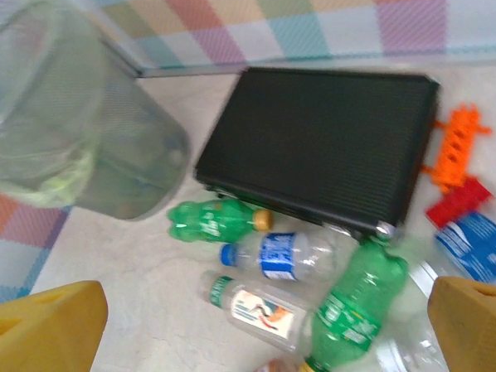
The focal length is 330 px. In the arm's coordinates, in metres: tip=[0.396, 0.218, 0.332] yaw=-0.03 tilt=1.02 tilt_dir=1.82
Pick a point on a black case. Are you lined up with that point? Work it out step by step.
Black case: at (321, 147)
Going straight down, the gripper lands at: (385, 335)
Gap right in the picture ≈ -0.034 m
Gap up in the picture ≈ 0.209 m
Picture right, in the arm's axes = (cos(yaw), sin(yaw)) = (cos(-0.03), sin(-0.03)) = (1.000, -0.030)
Picture up, in the arm's axes = (-sin(yaw), cos(yaw)) = (0.030, 1.000)
Move = gap right · picture right + gap up · picture up = -0.034 · (1.000, -0.030) + 0.209 · (0.030, 1.000) = (-0.028, 0.210) m
Goal = tip + move = (0.396, 0.218) + (-0.028, 0.210) = (0.368, 0.428) m
Distance to move = √((-0.028)² + 0.210²) = 0.212 m
Lined up (within 0.02 m)? 0.212 ≥ 0.02, so no
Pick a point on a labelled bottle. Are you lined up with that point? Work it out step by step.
Labelled bottle: at (218, 220)
Going straight down, the gripper lands at: (385, 335)
Gap right in the picture ≈ -0.185 m
Gap up in the picture ≈ 0.142 m
Picture right, in the arm's axes = (cos(yaw), sin(yaw)) = (cos(-0.03), sin(-0.03)) = (1.000, -0.030)
Picture up, in the arm's axes = (-sin(yaw), cos(yaw)) = (0.030, 1.000)
Move = gap right · picture right + gap up · picture up = -0.185 · (1.000, -0.030) + 0.142 · (0.030, 1.000) = (-0.181, 0.148) m
Goal = tip + move = (0.396, 0.218) + (-0.181, 0.148) = (0.215, 0.366) m
Distance to move = √((-0.181)² + 0.148²) = 0.234 m
Lined up (within 0.02 m)? 0.234 ≥ 0.02, so no
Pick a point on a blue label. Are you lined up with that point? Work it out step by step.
Blue label: at (476, 245)
Going straight down, the gripper lands at: (385, 335)
Gap right in the picture ≈ 0.096 m
Gap up in the picture ≈ 0.069 m
Picture right, in the arm's axes = (cos(yaw), sin(yaw)) = (cos(-0.03), sin(-0.03)) = (1.000, -0.030)
Picture up, in the arm's axes = (-sin(yaw), cos(yaw)) = (0.030, 1.000)
Move = gap right · picture right + gap up · picture up = 0.096 · (1.000, -0.030) + 0.069 · (0.030, 1.000) = (0.098, 0.066) m
Goal = tip + move = (0.396, 0.218) + (0.098, 0.066) = (0.494, 0.284) m
Distance to move = √(0.098² + 0.066²) = 0.118 m
Lined up (within 0.02 m)? 0.118 ≥ 0.02, so no
